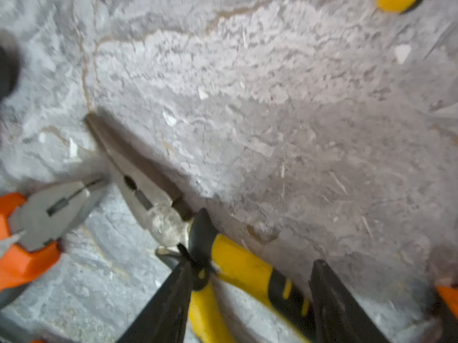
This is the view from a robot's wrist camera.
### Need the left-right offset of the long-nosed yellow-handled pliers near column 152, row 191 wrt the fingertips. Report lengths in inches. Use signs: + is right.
-1.8

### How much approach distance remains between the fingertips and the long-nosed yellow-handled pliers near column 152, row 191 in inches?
0.8

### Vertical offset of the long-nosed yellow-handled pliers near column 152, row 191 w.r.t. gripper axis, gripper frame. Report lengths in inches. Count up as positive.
1.0

